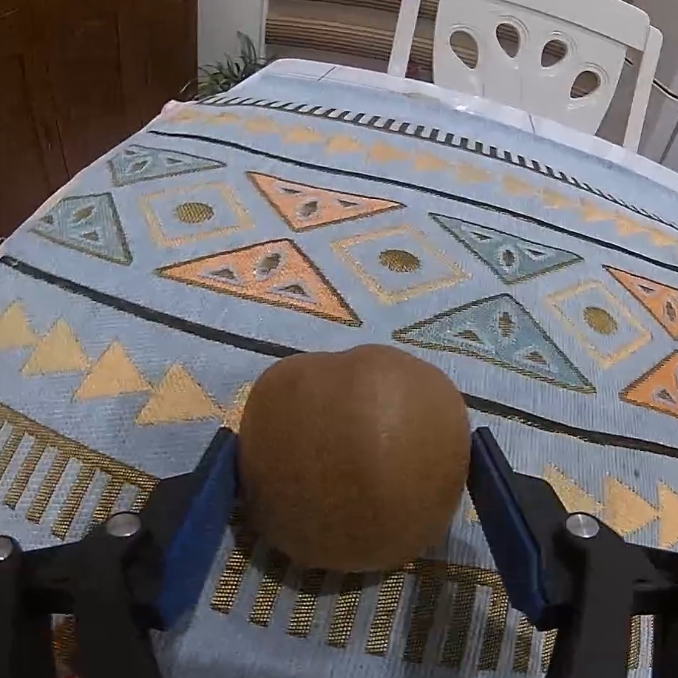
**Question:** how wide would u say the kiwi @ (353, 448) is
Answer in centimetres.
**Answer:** approximately 5.4 centimetres

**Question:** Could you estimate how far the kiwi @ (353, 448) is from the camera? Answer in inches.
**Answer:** approximately 3.5 inches

